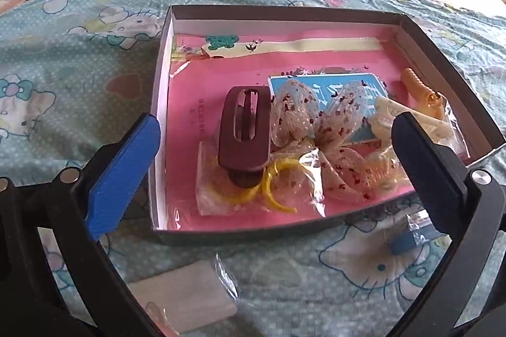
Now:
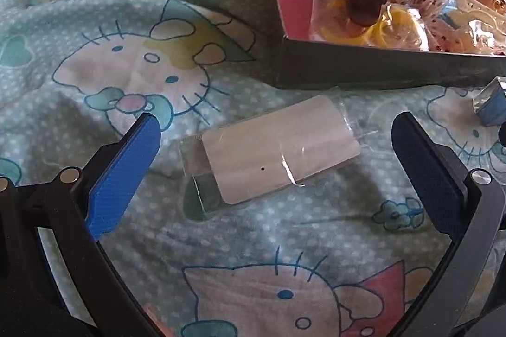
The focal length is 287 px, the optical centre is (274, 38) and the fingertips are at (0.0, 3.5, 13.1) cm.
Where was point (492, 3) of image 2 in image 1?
[425, 96]
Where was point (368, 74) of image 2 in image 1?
[252, 237]
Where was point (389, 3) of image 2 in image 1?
[280, 152]
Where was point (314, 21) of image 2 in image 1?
[199, 180]
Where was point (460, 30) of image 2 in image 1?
[374, 154]
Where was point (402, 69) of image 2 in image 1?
[285, 232]
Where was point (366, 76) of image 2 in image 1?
[251, 237]
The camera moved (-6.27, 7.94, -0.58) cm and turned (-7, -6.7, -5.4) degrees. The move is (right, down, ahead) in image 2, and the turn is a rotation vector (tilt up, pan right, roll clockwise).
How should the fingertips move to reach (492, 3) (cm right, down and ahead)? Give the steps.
Match in image 1: (425, 96)
Lens distortion: too large to triangulate
Depth ≈ 23.7 cm
Right of the camera ≈ 23.1 cm
Down from the camera ≈ -3.6 cm
From the fingertips = (right, down, depth) - fingertips = (23.1, -3.6, 23.7) - (0.0, 3.5, 13.1) = (23.1, -7.1, 10.6) cm
Would the fingertips close on that exact spot? no
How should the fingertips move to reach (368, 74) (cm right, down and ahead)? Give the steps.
Match in image 1: (252, 237)
Lens distortion: too large to triangulate
Depth ≈ 15.8 cm
Right of the camera ≈ 5.4 cm
Down from the camera ≈ 2.1 cm
From the fingertips = (right, down, depth) - fingertips = (5.4, 2.1, 15.8) - (0.0, 3.5, 13.1) = (5.4, -1.4, 2.7) cm
Would the fingertips close on that exact spot? no
